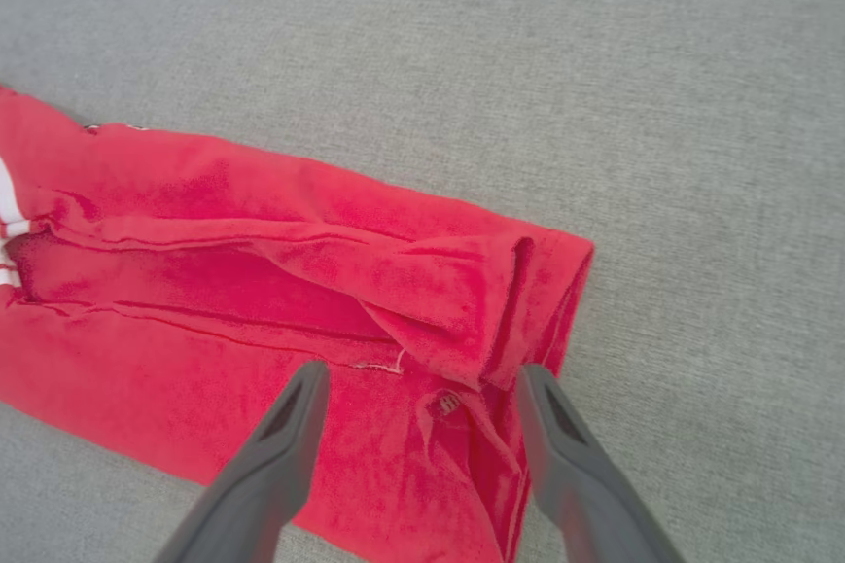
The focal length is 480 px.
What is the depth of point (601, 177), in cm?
20.3
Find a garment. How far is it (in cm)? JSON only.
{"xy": [111, 269], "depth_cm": 24.6}
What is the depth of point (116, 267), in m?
0.245
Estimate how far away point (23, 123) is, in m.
0.270
